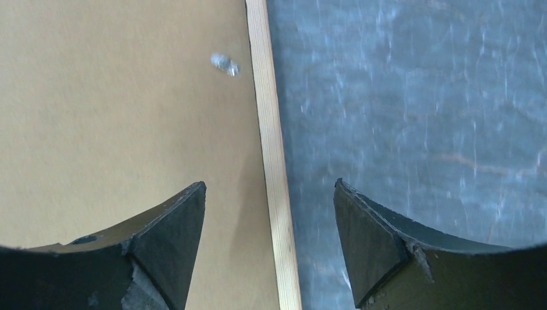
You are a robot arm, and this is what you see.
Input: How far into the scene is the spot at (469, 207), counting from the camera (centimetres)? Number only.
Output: 21.5
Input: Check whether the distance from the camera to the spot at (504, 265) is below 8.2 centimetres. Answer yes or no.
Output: Yes
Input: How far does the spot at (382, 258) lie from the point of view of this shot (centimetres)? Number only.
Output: 8.4
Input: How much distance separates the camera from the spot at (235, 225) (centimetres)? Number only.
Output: 20.6
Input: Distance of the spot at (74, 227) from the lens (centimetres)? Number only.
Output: 20.3
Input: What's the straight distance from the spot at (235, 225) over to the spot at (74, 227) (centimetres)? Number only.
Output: 11.9
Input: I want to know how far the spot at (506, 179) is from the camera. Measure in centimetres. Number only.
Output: 21.8
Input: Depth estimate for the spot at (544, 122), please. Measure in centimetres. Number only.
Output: 22.1
